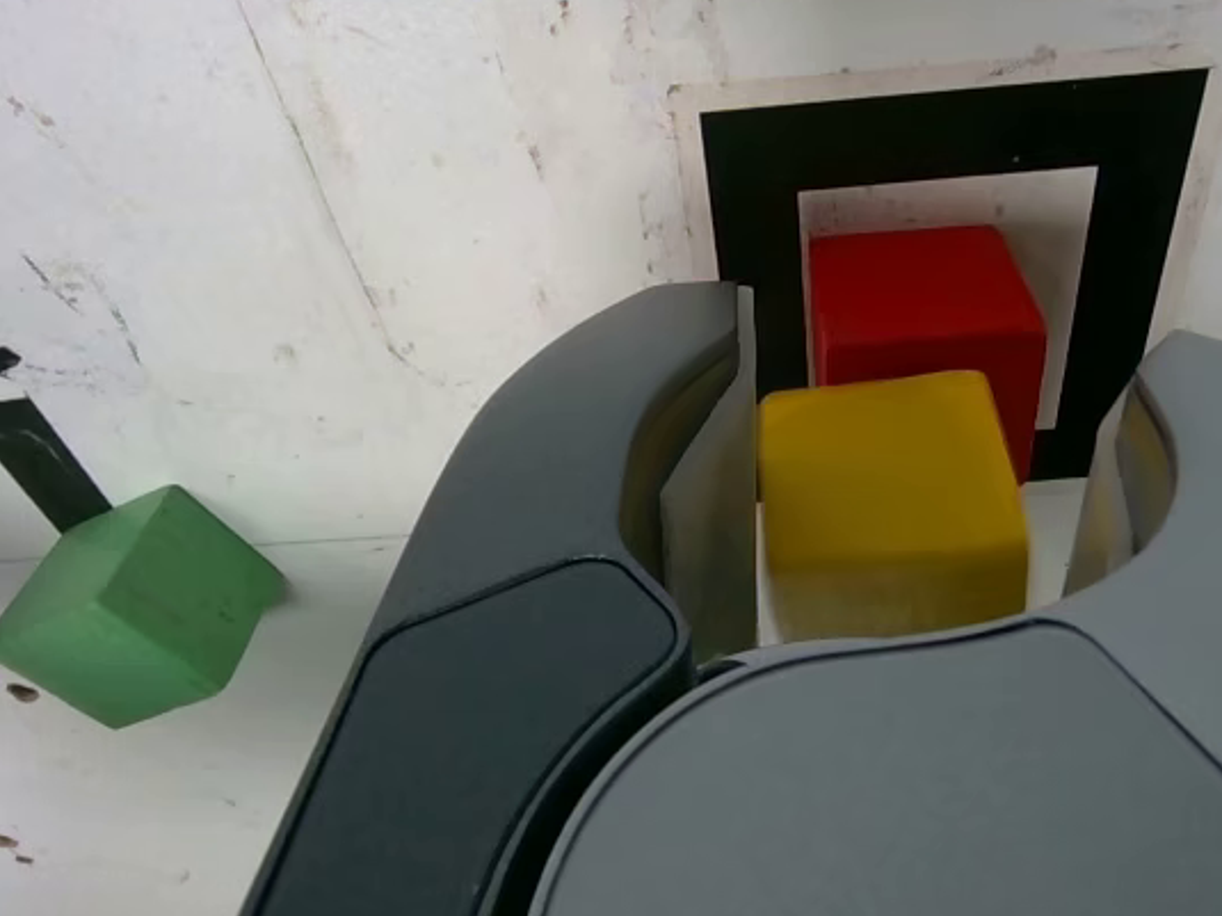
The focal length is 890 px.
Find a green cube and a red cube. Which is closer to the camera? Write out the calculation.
Green cube: pixel (131, 622), depth ≈ 21.2 cm
Red cube: pixel (907, 302), depth ≈ 16.7 cm
Comparison: 16.7 < 21.2
Closer to the camera: red cube
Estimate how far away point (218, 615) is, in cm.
23.5
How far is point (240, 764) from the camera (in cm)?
32.4
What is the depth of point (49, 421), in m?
0.22
